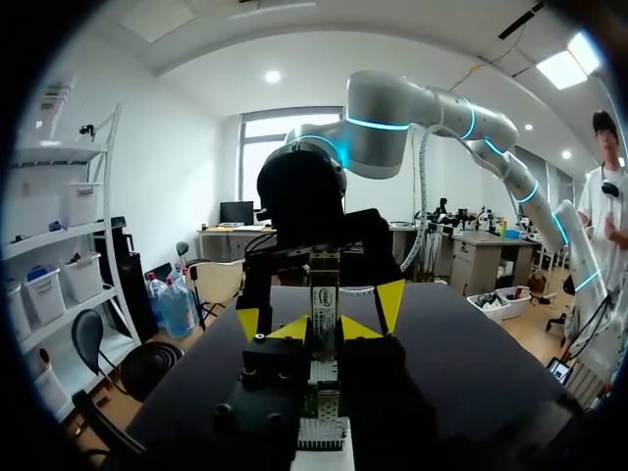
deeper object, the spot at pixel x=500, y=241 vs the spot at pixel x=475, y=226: The spot at pixel x=475, y=226.
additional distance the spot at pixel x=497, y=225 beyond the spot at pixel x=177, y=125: 0.3 m.
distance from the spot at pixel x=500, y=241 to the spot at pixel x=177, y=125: 3.9 m.
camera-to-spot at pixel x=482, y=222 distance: 2.3 m.
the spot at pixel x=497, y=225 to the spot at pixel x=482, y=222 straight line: 0.3 m.
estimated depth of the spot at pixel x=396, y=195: 2.9 m.
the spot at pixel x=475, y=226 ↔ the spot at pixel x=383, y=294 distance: 3.1 m.
